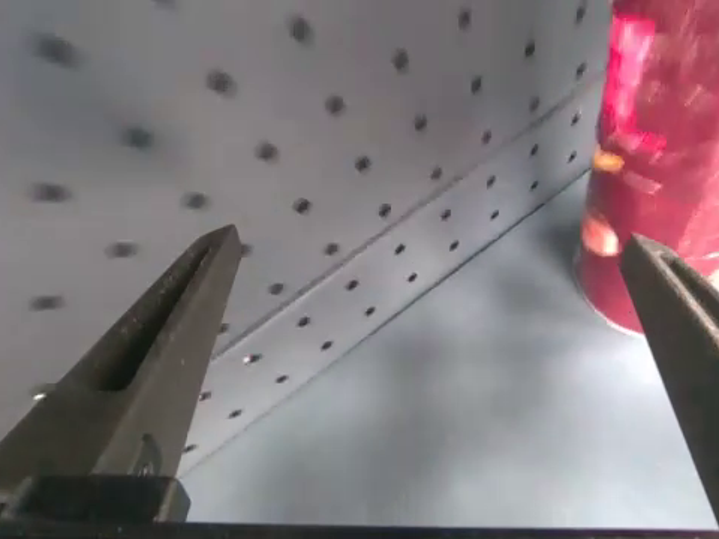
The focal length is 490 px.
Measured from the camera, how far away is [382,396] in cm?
21.4

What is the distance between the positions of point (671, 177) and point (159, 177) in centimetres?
14.9

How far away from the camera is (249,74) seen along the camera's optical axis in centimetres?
13.1

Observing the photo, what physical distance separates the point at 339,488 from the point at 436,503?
0.130 feet

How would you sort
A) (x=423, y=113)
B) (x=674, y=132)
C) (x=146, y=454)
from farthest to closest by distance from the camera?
(x=423, y=113) > (x=674, y=132) > (x=146, y=454)

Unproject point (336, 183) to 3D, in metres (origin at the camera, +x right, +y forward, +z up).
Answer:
(-0.008, 0.169, 0.029)

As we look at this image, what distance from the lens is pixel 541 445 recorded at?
0.599ft

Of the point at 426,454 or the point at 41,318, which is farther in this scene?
the point at 426,454

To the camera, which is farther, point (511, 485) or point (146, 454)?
point (511, 485)

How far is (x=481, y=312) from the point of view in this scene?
0.730 ft

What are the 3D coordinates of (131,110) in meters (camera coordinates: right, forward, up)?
(-0.055, 0.122, 0.039)

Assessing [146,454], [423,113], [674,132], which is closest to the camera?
[146,454]

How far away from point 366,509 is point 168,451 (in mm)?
121

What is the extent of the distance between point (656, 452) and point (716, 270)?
69 mm

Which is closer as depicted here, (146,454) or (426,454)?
(146,454)

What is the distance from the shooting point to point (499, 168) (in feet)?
0.689

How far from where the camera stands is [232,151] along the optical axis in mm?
143

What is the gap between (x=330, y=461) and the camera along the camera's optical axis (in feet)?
0.669

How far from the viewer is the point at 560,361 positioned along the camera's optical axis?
0.199 metres

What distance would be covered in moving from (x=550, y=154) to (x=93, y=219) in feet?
0.617

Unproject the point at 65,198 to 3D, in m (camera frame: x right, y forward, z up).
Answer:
(-0.073, 0.127, 0.018)

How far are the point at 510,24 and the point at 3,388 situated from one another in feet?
0.648

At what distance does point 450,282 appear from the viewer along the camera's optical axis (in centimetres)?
23.7
